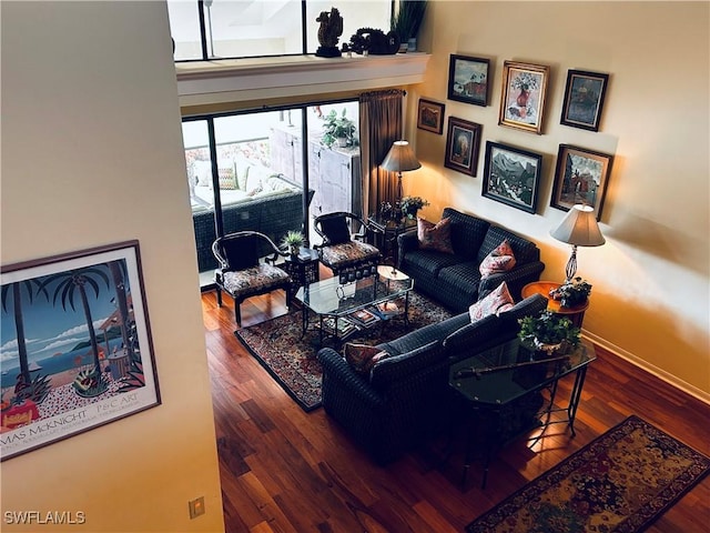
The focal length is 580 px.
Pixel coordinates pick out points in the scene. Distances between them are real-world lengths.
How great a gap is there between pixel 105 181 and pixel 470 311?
3924 millimetres

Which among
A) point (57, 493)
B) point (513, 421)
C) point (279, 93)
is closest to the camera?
point (57, 493)

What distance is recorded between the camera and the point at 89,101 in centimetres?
231

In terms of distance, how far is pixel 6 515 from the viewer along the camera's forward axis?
9.08 feet

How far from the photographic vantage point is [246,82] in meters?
6.20

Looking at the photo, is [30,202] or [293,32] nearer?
[30,202]

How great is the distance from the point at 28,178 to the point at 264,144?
4848 mm

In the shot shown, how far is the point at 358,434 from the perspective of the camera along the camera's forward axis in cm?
475

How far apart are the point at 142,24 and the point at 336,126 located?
5374 millimetres

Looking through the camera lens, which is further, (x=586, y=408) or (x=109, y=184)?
(x=586, y=408)

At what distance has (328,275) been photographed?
7621 mm

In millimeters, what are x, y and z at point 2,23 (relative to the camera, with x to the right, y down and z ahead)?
(-1256, -864, 2066)

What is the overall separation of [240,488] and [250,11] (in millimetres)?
4794

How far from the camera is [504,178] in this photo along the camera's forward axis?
6824mm

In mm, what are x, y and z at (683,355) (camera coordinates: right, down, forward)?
(3120, 847, 5496)

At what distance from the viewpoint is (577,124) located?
5.88 m

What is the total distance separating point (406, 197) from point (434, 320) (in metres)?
2.33

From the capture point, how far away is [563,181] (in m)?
6.16

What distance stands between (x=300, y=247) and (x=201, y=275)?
1.39 meters

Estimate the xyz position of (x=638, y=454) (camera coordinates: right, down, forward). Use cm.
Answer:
(235, 156, 480)

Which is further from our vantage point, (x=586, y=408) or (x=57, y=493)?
(x=586, y=408)

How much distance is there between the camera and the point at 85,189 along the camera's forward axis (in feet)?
7.99

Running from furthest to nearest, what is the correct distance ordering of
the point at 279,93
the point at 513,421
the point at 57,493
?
1. the point at 279,93
2. the point at 513,421
3. the point at 57,493
